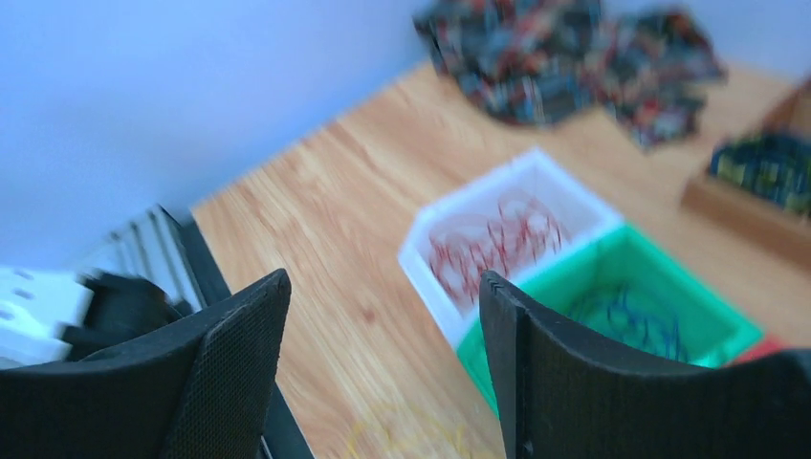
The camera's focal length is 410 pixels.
forward fingertip travel left to the green plastic bin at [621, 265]: 0.126 metres
lateral correction for the green plastic bin: Right by 0.198 metres
